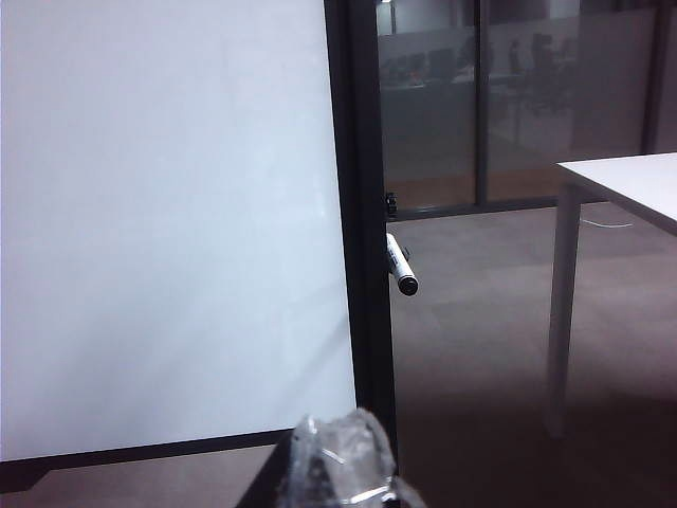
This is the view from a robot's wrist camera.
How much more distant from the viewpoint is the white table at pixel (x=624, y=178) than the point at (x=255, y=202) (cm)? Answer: 57.1 centimetres
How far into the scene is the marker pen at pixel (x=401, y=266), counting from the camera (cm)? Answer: 41.5 centimetres
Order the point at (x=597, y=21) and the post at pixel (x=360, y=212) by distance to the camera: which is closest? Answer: The post at pixel (x=360, y=212)
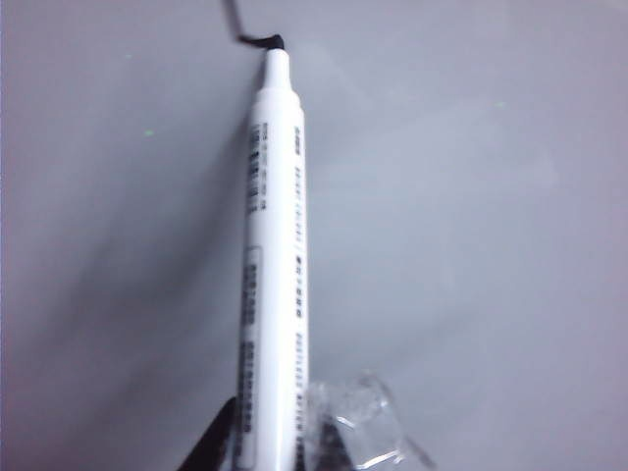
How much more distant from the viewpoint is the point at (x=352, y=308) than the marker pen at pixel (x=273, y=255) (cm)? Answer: 8.5 centimetres
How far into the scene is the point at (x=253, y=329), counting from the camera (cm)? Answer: 9.5 centimetres
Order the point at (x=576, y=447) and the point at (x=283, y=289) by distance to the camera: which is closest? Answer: The point at (x=283, y=289)
